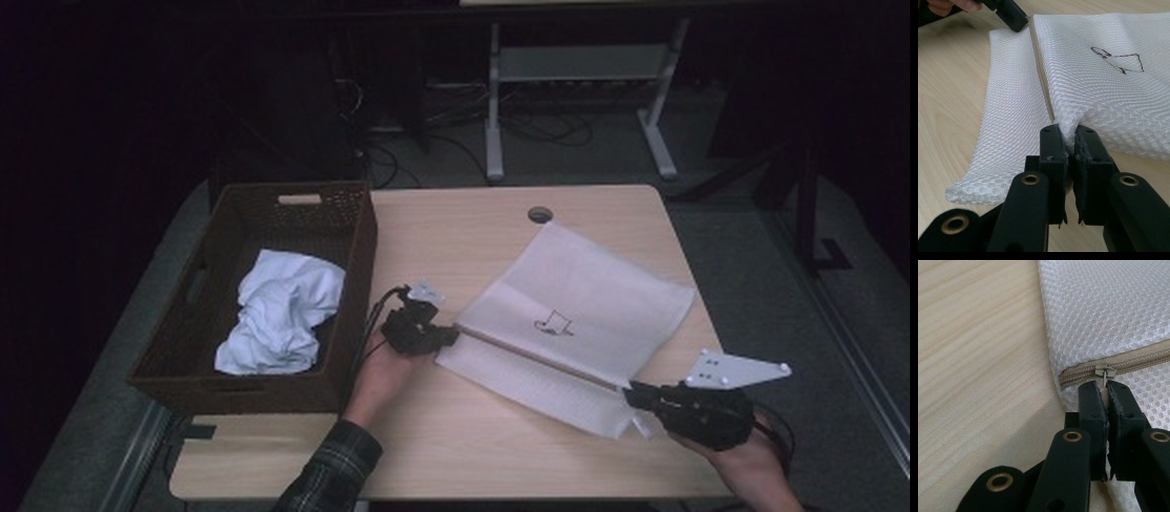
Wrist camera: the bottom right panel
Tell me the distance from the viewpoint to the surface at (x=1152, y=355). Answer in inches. Approximately 3.8 in.
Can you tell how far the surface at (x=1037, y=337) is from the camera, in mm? 138 mm or so.
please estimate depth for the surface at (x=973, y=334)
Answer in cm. Somewhere near 13.9 cm.
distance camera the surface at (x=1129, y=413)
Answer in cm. Around 7.2 cm.
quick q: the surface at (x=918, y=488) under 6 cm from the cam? no
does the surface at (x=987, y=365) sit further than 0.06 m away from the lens yes
